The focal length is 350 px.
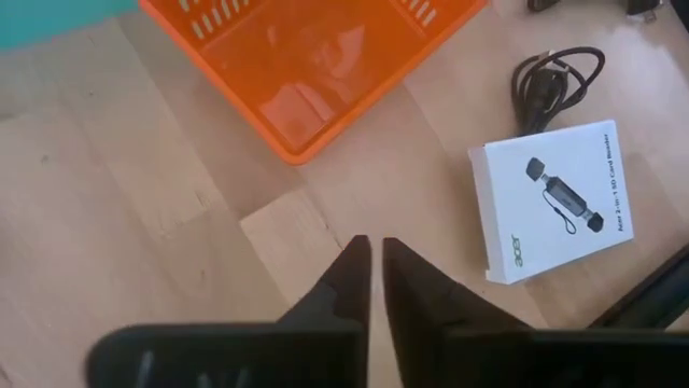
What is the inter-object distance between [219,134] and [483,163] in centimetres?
16.6

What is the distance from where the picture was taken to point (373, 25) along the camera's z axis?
240 mm

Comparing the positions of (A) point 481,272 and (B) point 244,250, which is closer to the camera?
(B) point 244,250

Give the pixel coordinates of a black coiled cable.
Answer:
(554,70)

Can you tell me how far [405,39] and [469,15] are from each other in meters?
0.06

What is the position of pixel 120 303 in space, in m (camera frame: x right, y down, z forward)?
(-0.130, 0.063, 0.202)

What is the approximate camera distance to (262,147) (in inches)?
8.81

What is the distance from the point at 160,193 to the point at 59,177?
0.06 meters

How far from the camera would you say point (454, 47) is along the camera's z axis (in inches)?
9.93

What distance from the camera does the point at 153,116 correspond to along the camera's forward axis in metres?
0.21

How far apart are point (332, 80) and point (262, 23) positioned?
5.8 cm

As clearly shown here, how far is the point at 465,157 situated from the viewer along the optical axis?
0.807ft

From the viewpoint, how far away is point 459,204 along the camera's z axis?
0.796ft

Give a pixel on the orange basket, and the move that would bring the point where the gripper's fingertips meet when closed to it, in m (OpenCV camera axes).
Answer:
(312, 54), offset (-0.031, -0.111, 0.123)

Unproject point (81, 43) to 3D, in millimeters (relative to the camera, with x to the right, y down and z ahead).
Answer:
(-159, -91, 210)

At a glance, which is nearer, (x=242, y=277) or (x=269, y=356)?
(x=269, y=356)

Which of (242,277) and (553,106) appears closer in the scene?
(242,277)

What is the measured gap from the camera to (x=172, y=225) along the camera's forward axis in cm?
21.1

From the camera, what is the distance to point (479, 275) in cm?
24.1
